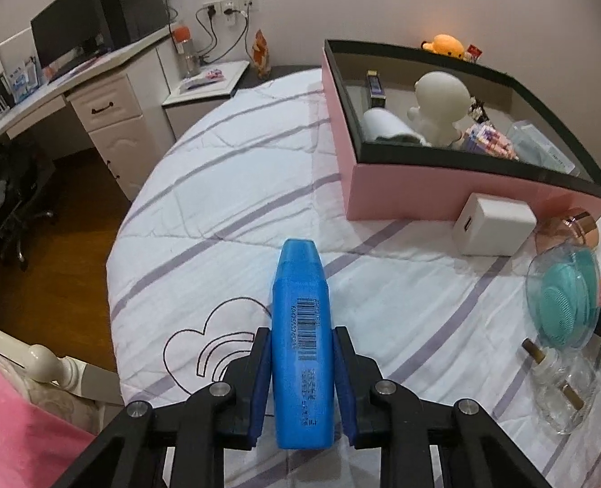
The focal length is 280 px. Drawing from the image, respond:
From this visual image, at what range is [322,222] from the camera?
0.173 meters

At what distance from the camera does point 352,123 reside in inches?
5.93

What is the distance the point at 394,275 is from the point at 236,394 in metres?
0.109

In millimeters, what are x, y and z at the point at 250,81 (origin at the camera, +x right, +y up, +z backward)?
(-206, 683, -1009)

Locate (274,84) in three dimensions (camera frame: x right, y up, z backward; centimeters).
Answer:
(-3.1, 19.7, -30.2)

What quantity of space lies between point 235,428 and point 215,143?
0.225 metres

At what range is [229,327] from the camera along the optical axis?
134 millimetres

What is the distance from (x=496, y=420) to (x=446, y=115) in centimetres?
21.0

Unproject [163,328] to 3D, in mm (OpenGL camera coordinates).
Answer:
(-75, -45, -134)

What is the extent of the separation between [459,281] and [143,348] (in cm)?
18.8

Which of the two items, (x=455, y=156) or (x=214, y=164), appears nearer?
(x=455, y=156)

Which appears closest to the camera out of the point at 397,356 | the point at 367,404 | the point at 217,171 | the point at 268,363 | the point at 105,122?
the point at 367,404

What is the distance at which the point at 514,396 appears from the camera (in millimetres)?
103

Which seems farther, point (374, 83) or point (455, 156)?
point (374, 83)

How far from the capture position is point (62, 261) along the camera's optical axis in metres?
1.022

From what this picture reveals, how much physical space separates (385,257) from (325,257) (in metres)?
0.036

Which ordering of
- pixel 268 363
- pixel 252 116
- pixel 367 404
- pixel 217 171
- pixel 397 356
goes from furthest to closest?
pixel 252 116 → pixel 217 171 → pixel 397 356 → pixel 268 363 → pixel 367 404

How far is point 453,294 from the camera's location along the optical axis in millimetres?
142

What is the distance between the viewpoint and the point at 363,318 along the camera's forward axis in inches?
5.39

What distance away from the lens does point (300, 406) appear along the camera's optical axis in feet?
0.297

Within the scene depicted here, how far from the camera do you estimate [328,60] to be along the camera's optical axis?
0.235m

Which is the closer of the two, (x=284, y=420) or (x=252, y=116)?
(x=284, y=420)
